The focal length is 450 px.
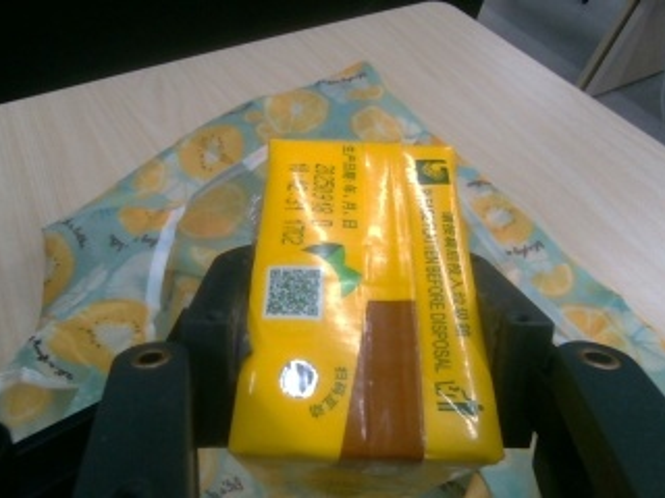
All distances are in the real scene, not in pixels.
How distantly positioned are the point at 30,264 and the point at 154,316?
0.129 meters

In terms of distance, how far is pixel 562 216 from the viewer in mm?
333

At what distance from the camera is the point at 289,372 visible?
0.250 feet

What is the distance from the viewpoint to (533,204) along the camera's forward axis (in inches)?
13.31

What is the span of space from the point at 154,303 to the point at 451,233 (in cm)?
15.2

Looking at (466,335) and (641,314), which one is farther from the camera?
(641,314)

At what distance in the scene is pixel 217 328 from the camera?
0.072 m

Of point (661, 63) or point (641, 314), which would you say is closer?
point (641, 314)

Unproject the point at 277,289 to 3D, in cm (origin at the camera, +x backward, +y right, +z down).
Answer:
(-8.4, -1.0, 0.8)

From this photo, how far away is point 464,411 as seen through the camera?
74mm

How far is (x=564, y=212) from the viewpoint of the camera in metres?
0.336

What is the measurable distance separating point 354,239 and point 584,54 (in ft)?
5.820

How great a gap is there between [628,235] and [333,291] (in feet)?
1.054

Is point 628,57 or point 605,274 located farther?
point 628,57

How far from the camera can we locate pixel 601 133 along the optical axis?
39.3 cm

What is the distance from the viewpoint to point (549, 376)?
7.4 cm

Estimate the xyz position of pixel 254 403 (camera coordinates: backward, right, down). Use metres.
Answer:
(-0.073, -0.013, 0.025)

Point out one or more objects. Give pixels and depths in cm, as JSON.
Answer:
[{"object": "yellow tissue pack", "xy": [362, 301], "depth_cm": 8.3}]
